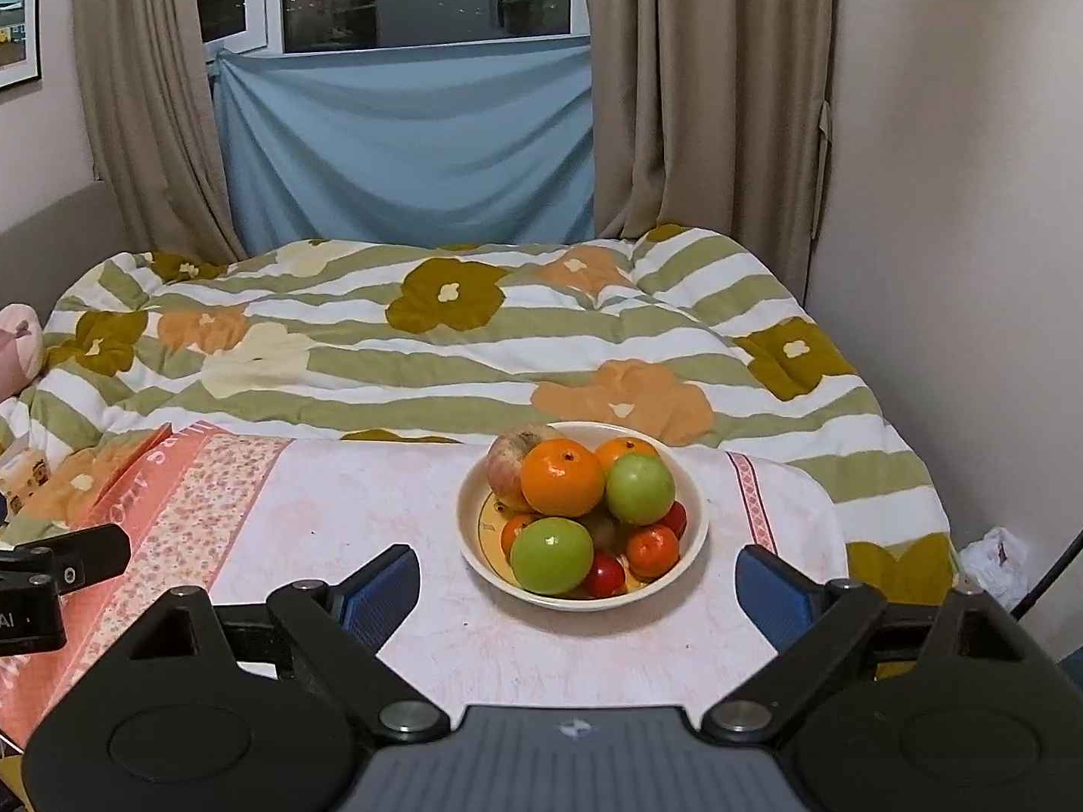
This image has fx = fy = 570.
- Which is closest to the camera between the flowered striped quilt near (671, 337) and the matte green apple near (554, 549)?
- The matte green apple
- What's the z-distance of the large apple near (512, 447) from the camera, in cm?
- Approx. 43.3 cm
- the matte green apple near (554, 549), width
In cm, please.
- Approx. 5.6 cm
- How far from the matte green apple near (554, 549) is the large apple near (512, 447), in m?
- Approx. 0.101 m
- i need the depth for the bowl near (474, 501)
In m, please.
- Approx. 0.455 m
